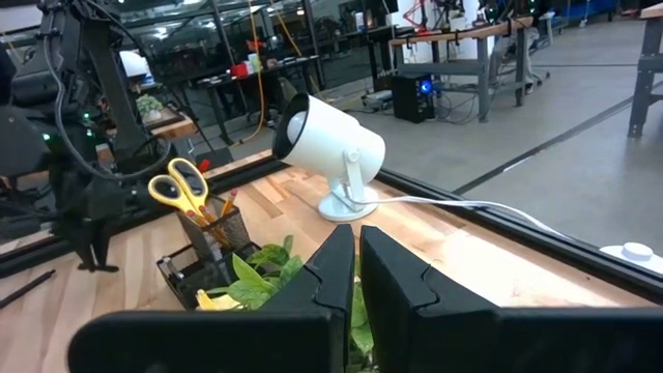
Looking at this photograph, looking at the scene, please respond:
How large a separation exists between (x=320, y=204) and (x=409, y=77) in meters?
3.264

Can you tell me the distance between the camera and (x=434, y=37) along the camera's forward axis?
124.83 inches

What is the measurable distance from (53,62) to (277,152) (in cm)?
31.4

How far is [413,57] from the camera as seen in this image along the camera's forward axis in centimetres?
371.7

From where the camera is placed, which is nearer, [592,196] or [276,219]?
[276,219]

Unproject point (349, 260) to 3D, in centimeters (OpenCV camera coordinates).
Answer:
(0.5, 1.8, 7.9)

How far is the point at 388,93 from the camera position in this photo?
437.4 centimetres

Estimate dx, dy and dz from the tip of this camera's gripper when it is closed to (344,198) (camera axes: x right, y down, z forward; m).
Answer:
(0.013, 0.007, 0.451)

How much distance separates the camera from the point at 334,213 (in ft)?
1.795

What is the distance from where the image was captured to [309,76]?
4.829m

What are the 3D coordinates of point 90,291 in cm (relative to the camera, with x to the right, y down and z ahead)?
(-35.9, 16.3, 50.0)

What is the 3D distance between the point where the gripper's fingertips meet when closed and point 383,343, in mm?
35

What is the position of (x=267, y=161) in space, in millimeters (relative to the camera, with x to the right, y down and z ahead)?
(-153, -54, 830)

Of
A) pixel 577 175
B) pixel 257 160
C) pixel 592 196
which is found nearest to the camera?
pixel 257 160

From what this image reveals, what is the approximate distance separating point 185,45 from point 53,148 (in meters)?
4.322

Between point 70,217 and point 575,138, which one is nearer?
point 70,217

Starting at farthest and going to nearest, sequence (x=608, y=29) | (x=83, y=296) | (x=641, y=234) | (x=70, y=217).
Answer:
(x=608, y=29), (x=641, y=234), (x=83, y=296), (x=70, y=217)

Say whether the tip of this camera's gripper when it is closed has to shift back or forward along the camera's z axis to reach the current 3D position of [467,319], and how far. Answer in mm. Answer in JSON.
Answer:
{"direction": "back", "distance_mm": 65}

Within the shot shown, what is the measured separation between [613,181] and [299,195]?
2130mm

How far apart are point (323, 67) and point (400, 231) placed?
4.734 m

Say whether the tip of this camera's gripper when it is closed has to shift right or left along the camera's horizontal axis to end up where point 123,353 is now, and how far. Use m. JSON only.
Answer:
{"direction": "left", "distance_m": 0.032}

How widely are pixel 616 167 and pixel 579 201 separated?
512 mm

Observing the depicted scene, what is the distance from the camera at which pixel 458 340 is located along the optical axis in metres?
0.047

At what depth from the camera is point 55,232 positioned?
0.440 m

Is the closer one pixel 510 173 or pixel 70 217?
pixel 70 217

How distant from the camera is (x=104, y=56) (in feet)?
1.849

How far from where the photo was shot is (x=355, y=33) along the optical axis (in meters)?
4.575
